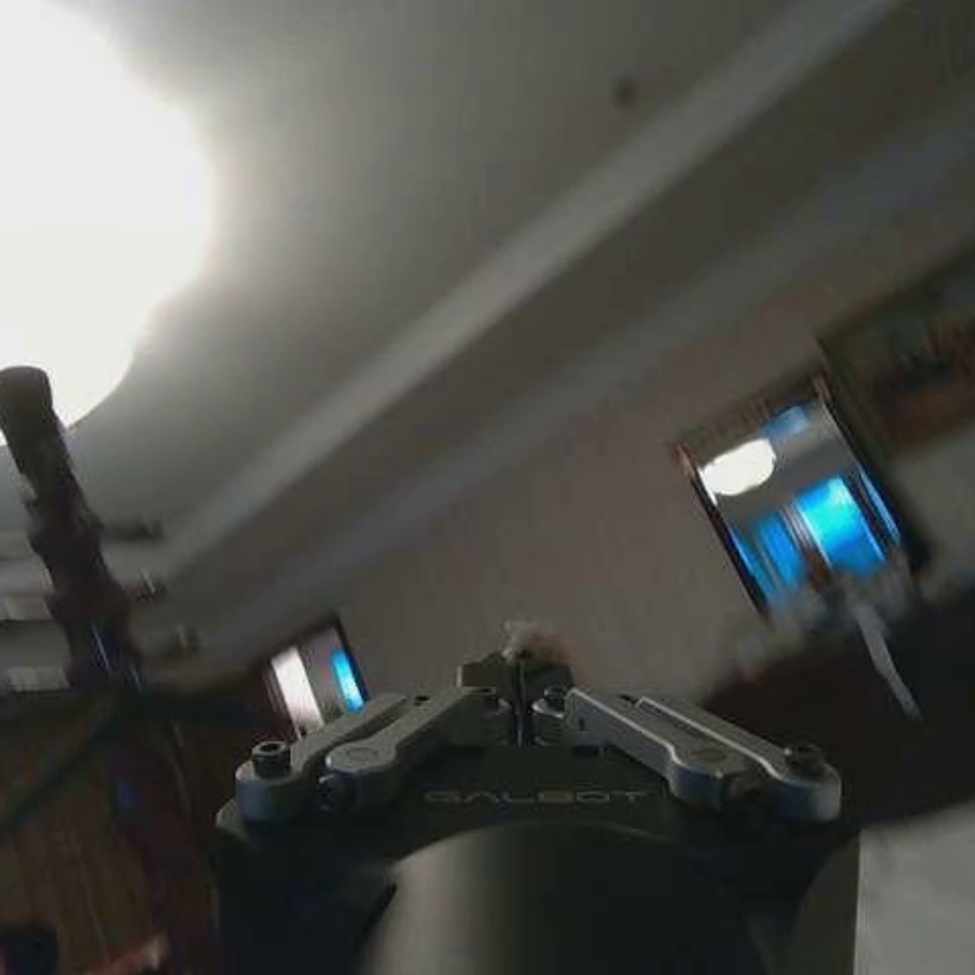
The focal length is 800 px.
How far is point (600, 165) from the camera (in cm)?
270.1
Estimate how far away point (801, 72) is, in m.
2.44
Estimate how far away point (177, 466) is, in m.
3.50
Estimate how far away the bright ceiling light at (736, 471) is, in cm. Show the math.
Actual size ~ 31.9 cm
Edge pixels: (707, 486), (774, 453)
Apparent size = sqrt((774 - 707)**2 + (486 - 453)**2) = 75 px
Depth = focal length * actual size / apparent size = 800 * 31.9 / 75 = 340.3 cm
